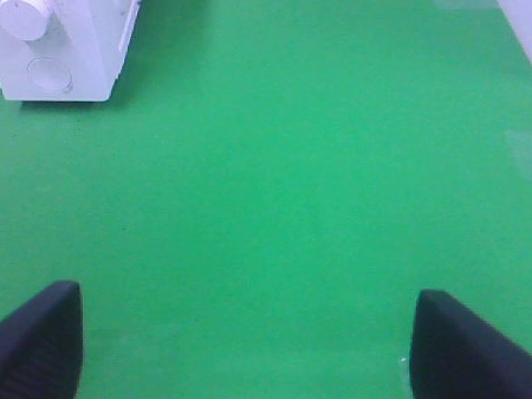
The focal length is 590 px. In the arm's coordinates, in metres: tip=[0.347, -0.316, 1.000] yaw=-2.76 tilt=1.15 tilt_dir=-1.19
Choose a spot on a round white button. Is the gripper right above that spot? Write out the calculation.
Round white button: pixel (25, 13)
Where the gripper would land: below the picture
Error right in the picture ≈ -0.160 m
Error up in the picture ≈ 0.329 m
Picture right, in the arm's axes = (cos(yaw), sin(yaw)) = (cos(-2.76), sin(-2.76)) = (-0.928, -0.372)
Picture up, in the arm's axes = (-sin(yaw), cos(yaw)) = (0.372, -0.928)
Move = error right × picture right + error up × picture up = -0.160 × (-0.928, -0.372) + 0.329 × (0.372, -0.928) = (0.271, -0.246) m
New position = tip + move = (0.347, -0.316) + (0.271, -0.246) = (0.618, -0.562) m
Distance to move = √(0.271² + (-0.246)²) = 0.366 m
Lined up (within 0.02 m)? 0.366 ≥ 0.02, so no
